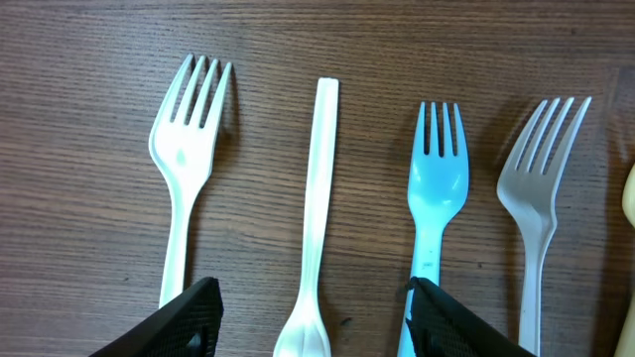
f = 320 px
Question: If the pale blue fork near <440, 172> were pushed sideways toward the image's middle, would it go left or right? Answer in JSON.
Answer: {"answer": "left"}

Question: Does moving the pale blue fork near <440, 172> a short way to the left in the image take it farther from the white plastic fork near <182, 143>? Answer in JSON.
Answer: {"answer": "no"}

